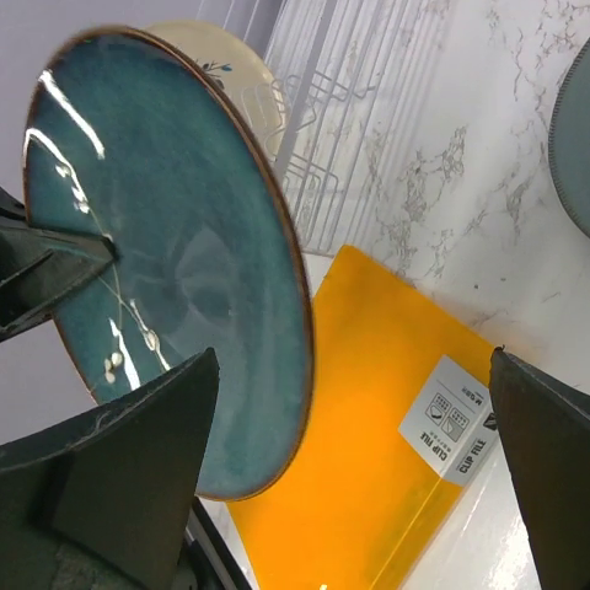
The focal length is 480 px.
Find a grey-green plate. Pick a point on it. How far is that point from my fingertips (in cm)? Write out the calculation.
Where the fingertips would meet: pixel (352, 363), depth ≈ 14.9 cm
Grey-green plate: pixel (141, 156), depth ≈ 21.1 cm
Ahead = object depth − fingertip depth = 21.1 − 14.9 = 6.2 cm
Right of the fingertips ≈ -9.4 cm
Down from the fingertips ≈ -8.2 cm
Distance = √(ahead² + right² + down²) = √(6.2² + (-9.4)² + (-8.2)²) = 13.9 cm
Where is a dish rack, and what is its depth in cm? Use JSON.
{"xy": [352, 62], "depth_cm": 56.0}
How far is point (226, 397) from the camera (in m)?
0.204
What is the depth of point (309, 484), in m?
0.445
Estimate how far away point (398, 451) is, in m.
0.381
